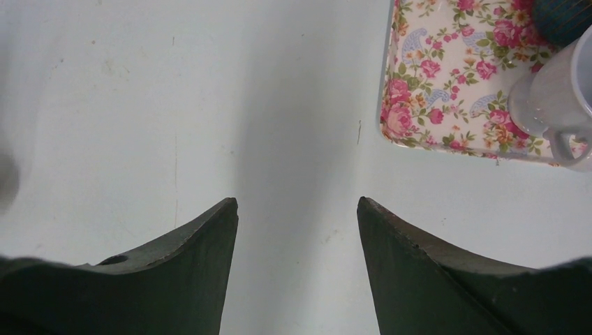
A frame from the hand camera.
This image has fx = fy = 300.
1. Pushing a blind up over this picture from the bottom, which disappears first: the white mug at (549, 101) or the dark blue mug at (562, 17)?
The white mug
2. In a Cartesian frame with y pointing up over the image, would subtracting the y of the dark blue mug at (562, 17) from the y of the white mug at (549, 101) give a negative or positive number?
Negative
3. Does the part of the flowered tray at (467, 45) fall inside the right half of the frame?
Yes
